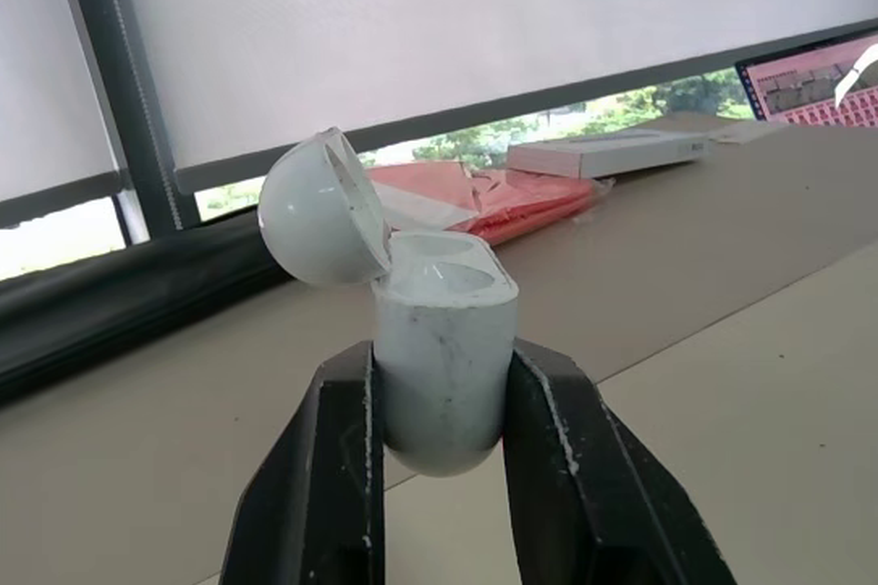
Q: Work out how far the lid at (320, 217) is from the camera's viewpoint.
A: Estimated at 3.1 in.
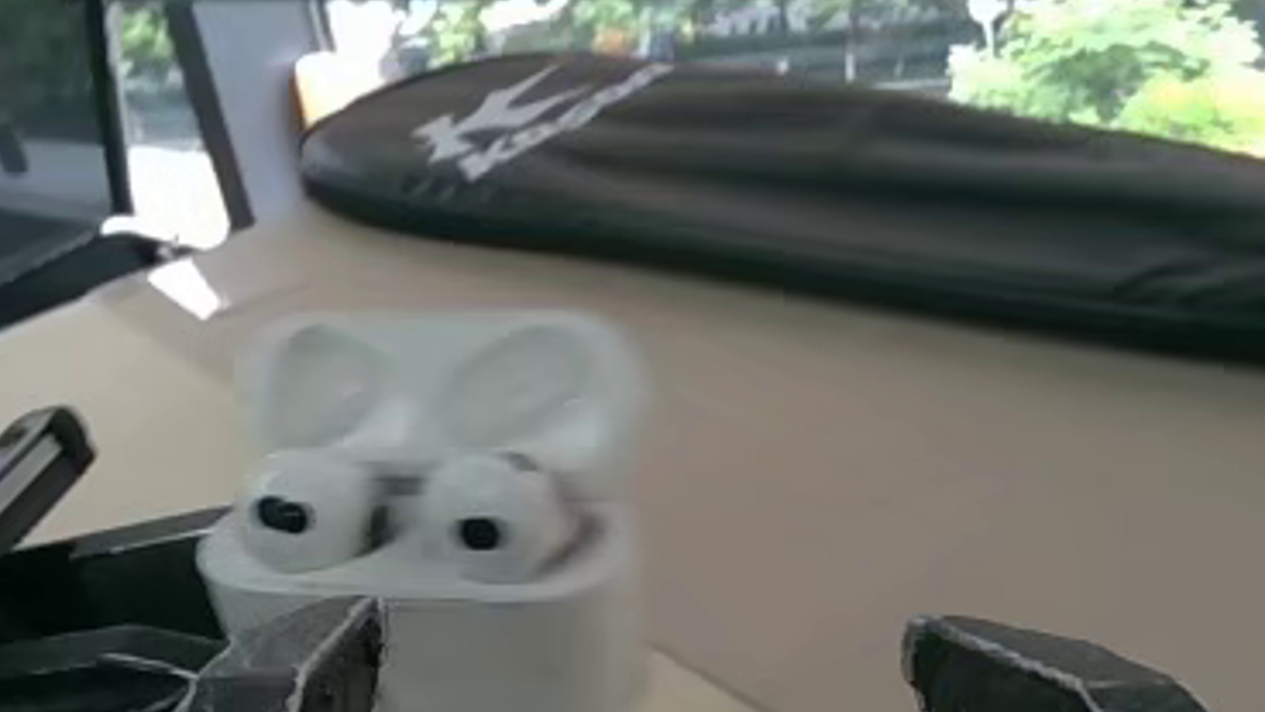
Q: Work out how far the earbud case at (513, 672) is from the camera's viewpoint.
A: Estimated at 6.1 in.
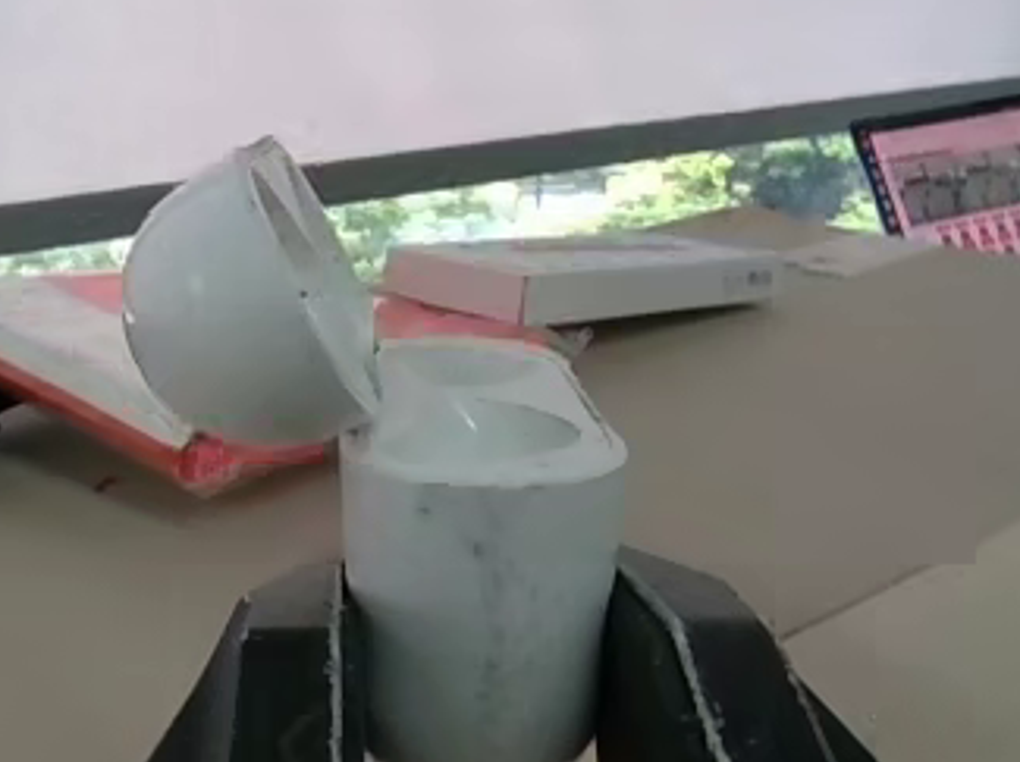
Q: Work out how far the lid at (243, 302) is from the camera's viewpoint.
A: Estimated at 3.1 in.
